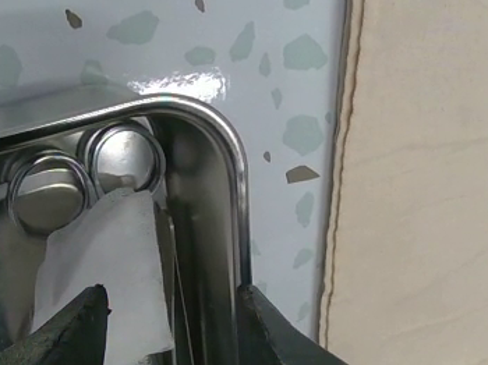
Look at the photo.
Is the cloth at [470, 245] to the gripper's left or to its right?
[A] right
[B] left
A
